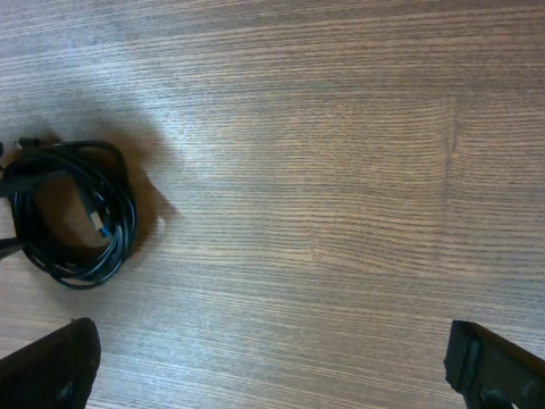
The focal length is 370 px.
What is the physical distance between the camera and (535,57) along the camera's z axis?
7.23 inches

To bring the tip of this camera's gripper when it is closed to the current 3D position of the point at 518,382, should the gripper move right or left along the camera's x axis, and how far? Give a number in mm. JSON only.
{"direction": "right", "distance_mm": 46}

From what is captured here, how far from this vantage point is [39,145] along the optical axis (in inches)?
10.84

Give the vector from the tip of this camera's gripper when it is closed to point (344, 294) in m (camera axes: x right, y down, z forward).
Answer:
(0.044, 0.023, 0.138)

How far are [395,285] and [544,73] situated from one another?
0.139 meters

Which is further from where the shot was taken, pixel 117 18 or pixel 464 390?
pixel 117 18

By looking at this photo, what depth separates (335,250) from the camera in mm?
230

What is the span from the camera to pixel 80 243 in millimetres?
286

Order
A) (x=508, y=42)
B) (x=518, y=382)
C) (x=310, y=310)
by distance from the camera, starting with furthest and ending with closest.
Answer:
(x=310, y=310) > (x=508, y=42) > (x=518, y=382)

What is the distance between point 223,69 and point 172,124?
50 millimetres

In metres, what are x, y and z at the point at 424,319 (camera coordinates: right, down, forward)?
(0.092, 0.070, 0.221)

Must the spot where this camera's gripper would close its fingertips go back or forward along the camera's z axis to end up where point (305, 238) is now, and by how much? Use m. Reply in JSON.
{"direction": "forward", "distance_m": 0.139}

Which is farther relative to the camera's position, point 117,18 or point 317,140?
point 117,18

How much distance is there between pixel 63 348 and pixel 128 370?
247 millimetres

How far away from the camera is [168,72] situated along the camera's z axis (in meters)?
0.242

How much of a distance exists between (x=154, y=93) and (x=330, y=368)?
0.715 feet

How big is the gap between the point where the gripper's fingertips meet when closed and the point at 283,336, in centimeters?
16.5

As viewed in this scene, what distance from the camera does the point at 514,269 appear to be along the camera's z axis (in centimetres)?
20.2

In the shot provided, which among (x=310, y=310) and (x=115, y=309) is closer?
(x=310, y=310)

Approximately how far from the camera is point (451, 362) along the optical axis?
98mm

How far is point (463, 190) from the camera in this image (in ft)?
0.667

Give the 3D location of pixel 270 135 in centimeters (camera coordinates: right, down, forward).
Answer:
(-0.1, -4.3, 23.0)

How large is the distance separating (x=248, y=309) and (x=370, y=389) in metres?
0.096

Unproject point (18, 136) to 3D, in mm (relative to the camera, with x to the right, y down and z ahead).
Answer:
(-197, -52, 286)

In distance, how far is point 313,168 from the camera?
225 mm

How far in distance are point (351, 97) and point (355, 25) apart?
0.129ft

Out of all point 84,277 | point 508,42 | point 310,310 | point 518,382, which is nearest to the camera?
point 518,382
